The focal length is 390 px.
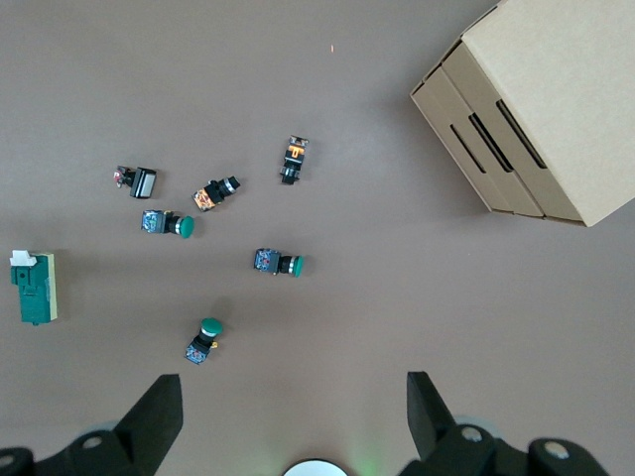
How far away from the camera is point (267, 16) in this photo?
2.025 ft

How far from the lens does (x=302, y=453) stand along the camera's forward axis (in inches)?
28.56

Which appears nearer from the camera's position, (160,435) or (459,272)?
(160,435)

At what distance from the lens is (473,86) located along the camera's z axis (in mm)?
426

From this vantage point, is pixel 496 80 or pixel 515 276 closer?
pixel 496 80

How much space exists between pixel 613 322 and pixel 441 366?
0.315 metres

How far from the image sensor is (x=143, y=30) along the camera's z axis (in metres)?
0.624

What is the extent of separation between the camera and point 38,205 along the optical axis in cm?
66.8

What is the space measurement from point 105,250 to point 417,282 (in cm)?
55.3

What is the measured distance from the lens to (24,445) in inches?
28.90

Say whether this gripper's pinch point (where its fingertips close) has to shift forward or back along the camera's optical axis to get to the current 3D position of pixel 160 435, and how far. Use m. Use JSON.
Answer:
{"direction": "back", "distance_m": 0.034}

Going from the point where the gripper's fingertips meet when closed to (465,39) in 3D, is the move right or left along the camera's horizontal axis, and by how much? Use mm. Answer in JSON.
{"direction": "right", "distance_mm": 158}

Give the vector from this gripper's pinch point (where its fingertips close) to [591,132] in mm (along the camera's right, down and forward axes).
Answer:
(290, -170, 227)

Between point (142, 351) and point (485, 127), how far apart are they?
673 millimetres

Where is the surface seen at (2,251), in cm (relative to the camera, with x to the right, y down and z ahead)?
(-56.8, 2.1, 68.0)

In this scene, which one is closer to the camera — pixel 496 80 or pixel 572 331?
pixel 496 80

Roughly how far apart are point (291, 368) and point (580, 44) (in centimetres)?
62.2

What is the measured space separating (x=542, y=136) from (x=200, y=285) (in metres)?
0.560

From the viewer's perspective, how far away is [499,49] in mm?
382

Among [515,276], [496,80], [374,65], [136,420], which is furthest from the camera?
[515,276]

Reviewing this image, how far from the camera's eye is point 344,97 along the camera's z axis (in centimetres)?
63.3

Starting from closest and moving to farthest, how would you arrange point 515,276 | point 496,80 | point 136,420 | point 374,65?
point 136,420, point 496,80, point 374,65, point 515,276

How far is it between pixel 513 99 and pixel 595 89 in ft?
0.272

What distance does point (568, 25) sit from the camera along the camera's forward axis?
1.239ft

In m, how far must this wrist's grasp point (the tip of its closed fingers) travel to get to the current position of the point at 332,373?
0.570

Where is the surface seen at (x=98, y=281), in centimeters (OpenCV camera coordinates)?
(-39.7, 7.5, 68.5)

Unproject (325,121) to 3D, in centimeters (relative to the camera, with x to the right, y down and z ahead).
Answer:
(1.0, -19.7, 63.9)
